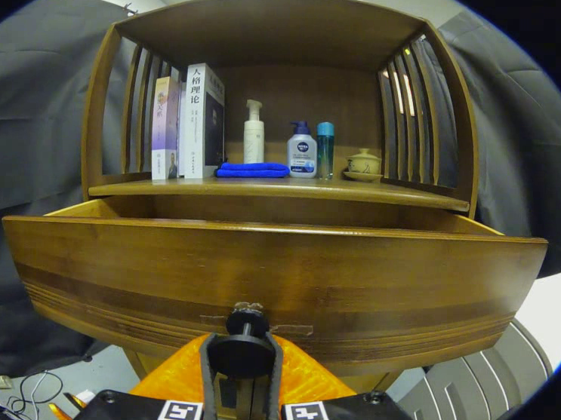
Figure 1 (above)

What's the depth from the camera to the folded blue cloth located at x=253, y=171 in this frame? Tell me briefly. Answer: Looks like 0.451m.
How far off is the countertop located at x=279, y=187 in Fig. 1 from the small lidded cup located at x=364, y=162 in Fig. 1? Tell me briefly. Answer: Around 0.312m, point to point.
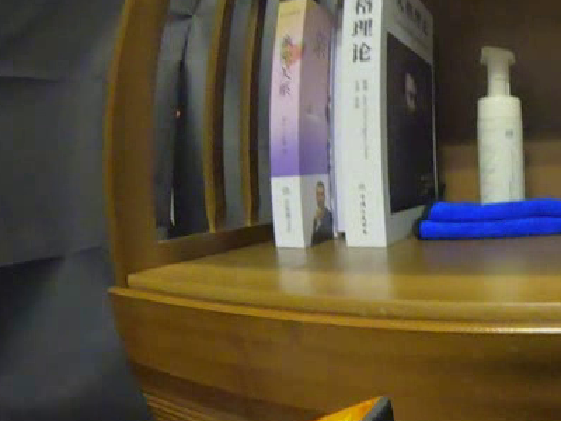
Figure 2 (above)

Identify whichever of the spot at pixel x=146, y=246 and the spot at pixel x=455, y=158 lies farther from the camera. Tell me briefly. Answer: The spot at pixel x=455, y=158, I'd say.
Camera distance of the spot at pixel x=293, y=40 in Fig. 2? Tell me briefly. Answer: Somewhere near 0.369m.
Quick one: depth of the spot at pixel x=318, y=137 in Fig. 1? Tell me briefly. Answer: Around 0.511m.
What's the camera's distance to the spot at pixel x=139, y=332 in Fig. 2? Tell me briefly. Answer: Depth: 0.283m.
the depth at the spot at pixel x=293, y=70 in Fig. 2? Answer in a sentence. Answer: The spot at pixel x=293, y=70 in Fig. 2 sits about 0.369m away.
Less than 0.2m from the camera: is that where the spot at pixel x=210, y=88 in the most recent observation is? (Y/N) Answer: N
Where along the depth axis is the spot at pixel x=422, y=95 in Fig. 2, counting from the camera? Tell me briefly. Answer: Looks like 0.430m.
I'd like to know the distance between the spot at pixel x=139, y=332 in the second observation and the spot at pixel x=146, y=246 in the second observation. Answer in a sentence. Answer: They're about 0.069m apart.
